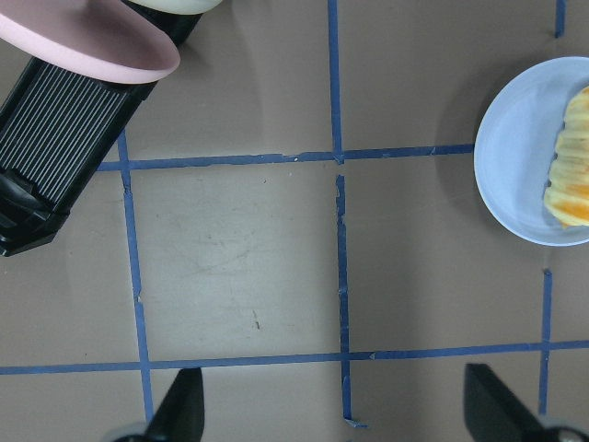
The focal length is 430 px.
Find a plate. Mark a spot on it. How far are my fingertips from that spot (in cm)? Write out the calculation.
Where the fingertips would meet: at (330, 375), depth ≈ 16.0 cm
Plate: at (520, 128), depth ≈ 47.3 cm
Forward = object depth − fingertip depth = 47.3 − 16.0 = 31.3 cm
Right of the fingertips ≈ 23.5 cm
Down from the fingertips ≈ -16.2 cm
Total distance = √(forward² + right² + down²) = √(31.3² + 23.5² + (-16.2)²) = 42.4 cm
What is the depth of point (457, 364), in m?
0.516
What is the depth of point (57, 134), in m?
0.454
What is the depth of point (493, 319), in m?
0.508
